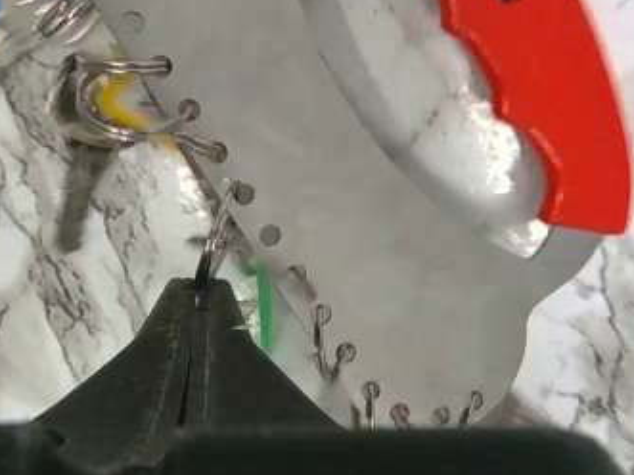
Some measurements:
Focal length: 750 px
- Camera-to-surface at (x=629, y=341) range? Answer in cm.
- 20.1cm
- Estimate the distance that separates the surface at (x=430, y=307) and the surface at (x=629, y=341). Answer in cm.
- 5.5cm
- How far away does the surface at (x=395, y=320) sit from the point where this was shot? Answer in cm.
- 18.3cm
